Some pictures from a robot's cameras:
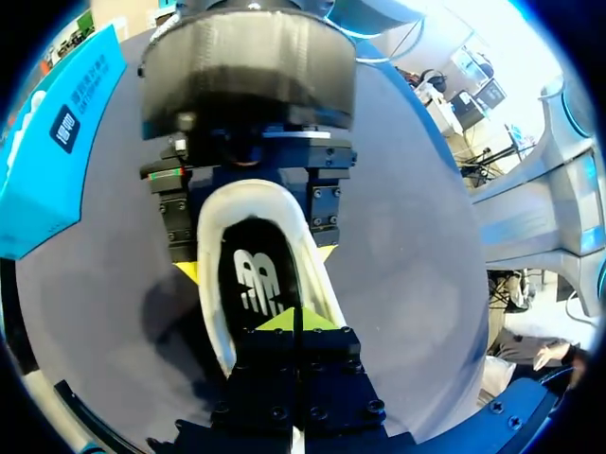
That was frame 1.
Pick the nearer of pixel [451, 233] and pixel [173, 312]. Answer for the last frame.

pixel [173, 312]

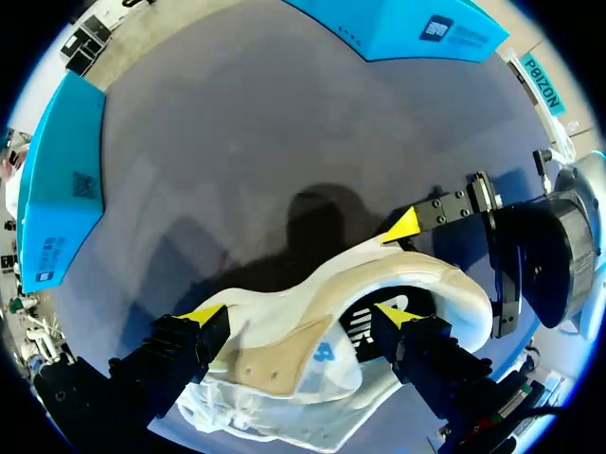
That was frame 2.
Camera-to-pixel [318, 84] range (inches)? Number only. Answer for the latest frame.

6.9

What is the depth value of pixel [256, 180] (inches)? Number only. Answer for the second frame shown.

7.0

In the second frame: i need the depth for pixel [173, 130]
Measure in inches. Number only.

7.0

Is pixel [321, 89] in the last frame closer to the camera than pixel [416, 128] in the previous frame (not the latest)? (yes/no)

Yes

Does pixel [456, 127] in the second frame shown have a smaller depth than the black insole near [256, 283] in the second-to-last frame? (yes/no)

No

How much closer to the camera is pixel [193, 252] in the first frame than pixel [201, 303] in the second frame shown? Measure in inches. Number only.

1.9

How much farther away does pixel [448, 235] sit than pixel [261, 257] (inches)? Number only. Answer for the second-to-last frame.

4.7

